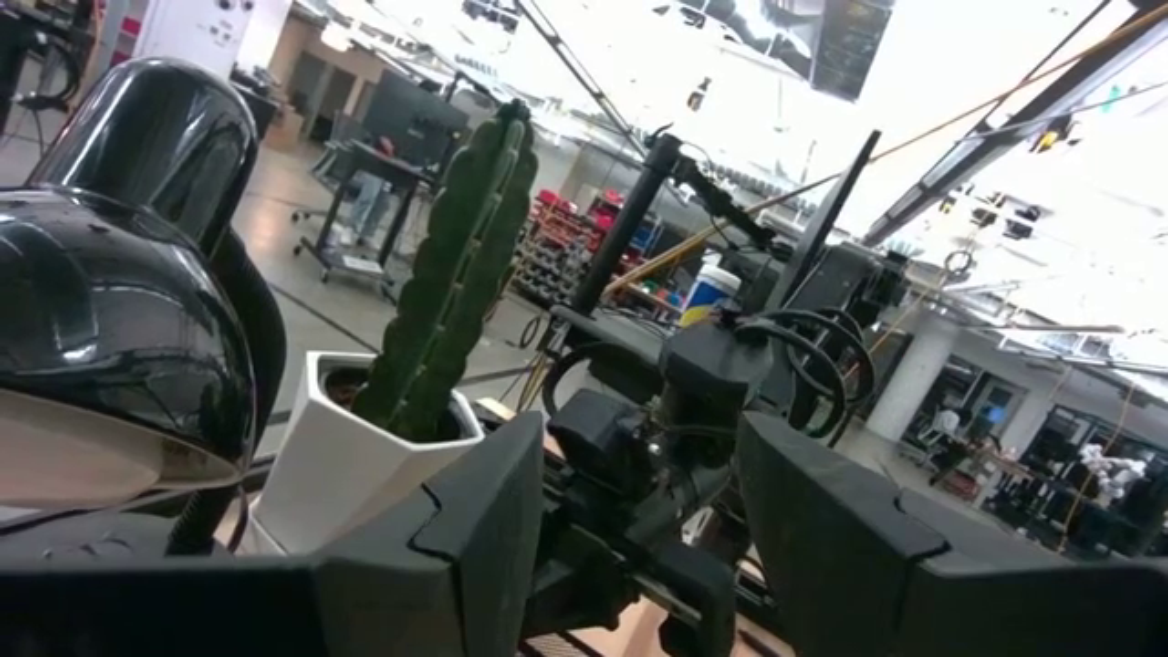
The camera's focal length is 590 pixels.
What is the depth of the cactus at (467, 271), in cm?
40.4
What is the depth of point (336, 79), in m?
4.496
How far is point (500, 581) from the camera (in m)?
0.074
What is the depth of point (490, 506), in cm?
6.9
